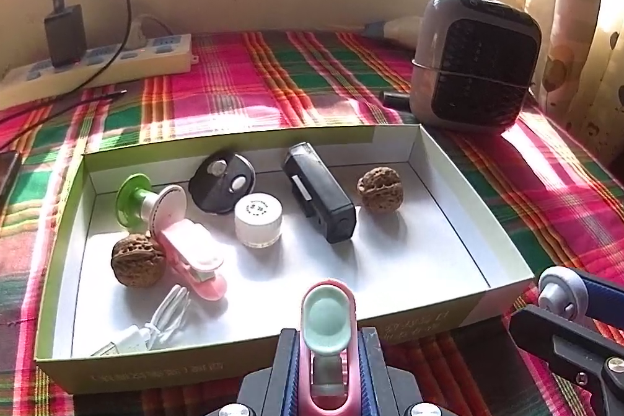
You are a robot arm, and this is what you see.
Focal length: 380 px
[request] After rotating the image 180 degrees, would the white jar be shown higher than the grey fan heater?
[reply] yes
[request] After applying np.flipud to the image, which would appear higher, the charger or the white jar?
[reply] the white jar
[request] At the same distance, could all of the grey fan heater be captured in a frame sized to just contain the black box at (318, 192)?
[reply] no
[request] Want the grey fan heater closer to the image centre? Push it from which side, left or right?
[reply] right
[request] Seen from the camera, in which direction would pushing the grey fan heater sideways never bring it nearer to the white jar: left or right?
[reply] right
[request] Sweeping your gaze from the left side of the picture, which of the charger or the white jar would you notice later?
[reply] the white jar
